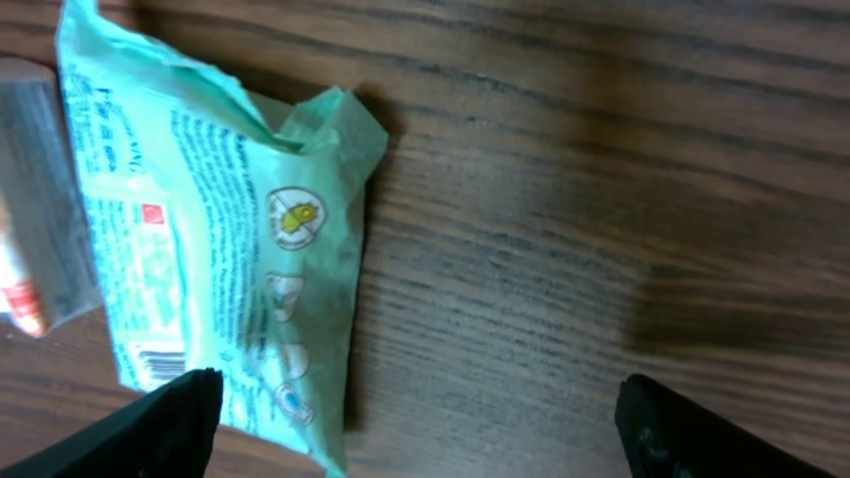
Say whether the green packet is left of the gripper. Yes
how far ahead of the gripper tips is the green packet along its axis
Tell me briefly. The gripper's remaining advance to be level with the green packet is 0.7 cm.
